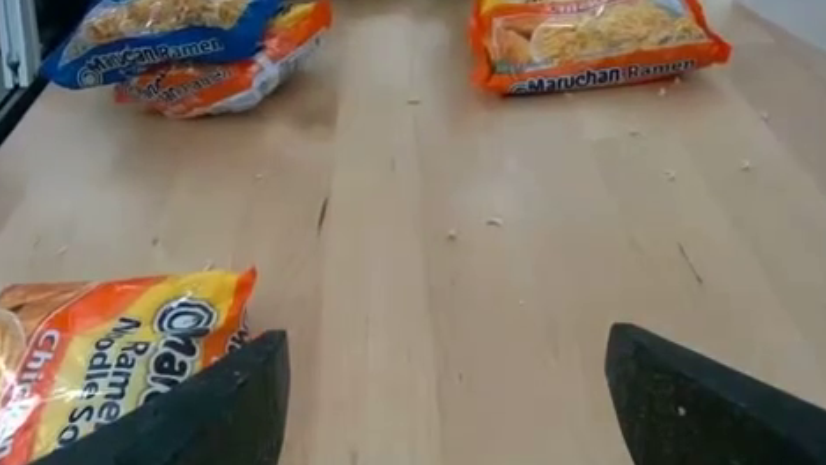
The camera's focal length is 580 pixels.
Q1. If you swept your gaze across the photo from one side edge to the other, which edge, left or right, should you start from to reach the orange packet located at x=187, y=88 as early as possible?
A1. Left

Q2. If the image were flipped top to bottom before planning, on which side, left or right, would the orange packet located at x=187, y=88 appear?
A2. Left

